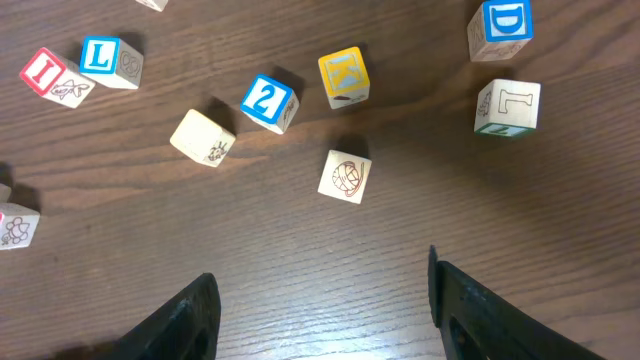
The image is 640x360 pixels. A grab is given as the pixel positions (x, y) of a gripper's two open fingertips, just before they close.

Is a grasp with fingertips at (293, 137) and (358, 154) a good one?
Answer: No

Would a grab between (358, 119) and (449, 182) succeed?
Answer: No

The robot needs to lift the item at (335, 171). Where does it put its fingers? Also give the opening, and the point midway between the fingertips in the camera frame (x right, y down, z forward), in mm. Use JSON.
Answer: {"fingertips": [[312, 170], [379, 189]], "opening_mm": 52, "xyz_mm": [21, 1, 243]}

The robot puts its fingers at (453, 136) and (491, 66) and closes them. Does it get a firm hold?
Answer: No

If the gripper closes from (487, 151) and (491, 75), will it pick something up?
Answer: Yes

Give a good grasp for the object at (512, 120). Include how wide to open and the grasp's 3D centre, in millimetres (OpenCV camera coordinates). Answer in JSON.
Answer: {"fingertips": [[447, 92], [550, 138]], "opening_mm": 80, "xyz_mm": [133, -47, 236]}

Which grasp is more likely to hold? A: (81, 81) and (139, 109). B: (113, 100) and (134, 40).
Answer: B

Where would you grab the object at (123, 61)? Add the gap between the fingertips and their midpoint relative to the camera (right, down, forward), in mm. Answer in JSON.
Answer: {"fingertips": [[113, 112], [131, 28]], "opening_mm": 74, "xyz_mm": [-163, -92, 270]}

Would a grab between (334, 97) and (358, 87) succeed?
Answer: No

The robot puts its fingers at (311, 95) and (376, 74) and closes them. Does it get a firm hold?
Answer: Yes

